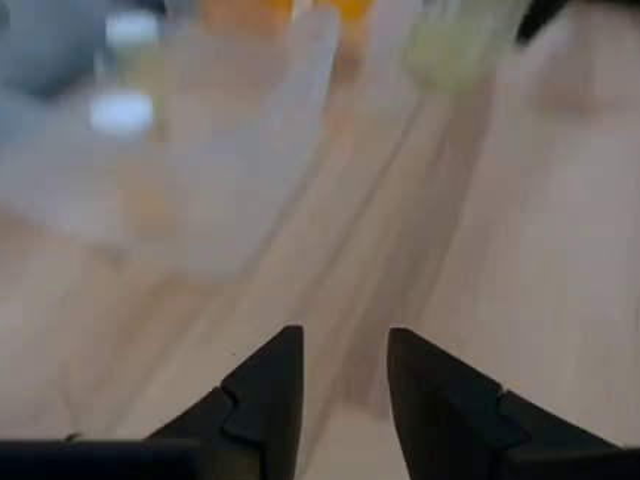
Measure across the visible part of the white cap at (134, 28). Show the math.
Real span ≈ 2.7 cm
Opposite edges: (105, 28), (157, 28)
Apparent span = 157 - 105 = 52 px
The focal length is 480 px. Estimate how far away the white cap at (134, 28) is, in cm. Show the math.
Distance from the camera = focal length * real span / apparent span = 480 * 2.7 / 52 = 24.9 cm
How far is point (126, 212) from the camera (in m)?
0.253
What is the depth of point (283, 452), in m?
0.073
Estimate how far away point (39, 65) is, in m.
0.301
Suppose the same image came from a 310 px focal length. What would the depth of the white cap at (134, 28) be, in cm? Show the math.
Distance from the camera = focal length * real span / apparent span = 310 * 2.7 / 52 = 16.1 cm
